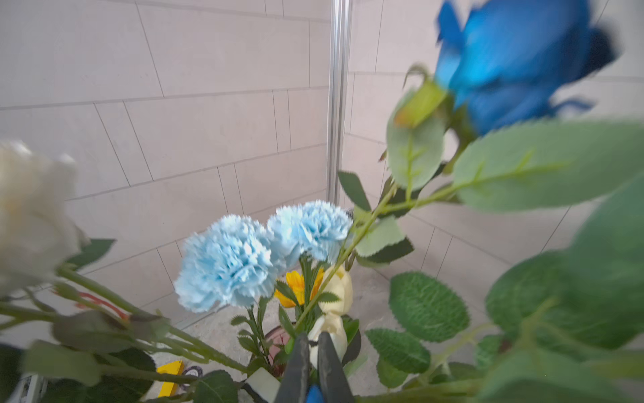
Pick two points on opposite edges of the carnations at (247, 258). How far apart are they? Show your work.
True span ~ 10.5 cm
Edge pixels: (180, 269), (340, 244)
Span in the image = sqrt((340 - 180)**2 + (269 - 244)**2) = 162 px
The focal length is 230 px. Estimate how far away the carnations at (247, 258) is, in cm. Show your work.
Distance = focal length * true span / span in the image = 230 * 10.5 / 162 = 14.9 cm
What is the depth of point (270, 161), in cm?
55.8
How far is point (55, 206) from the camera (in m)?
0.10
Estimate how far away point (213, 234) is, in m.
0.15
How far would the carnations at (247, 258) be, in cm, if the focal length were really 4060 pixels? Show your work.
Distance = focal length * true span / span in the image = 4060 * 10.5 / 162 = 263.1 cm
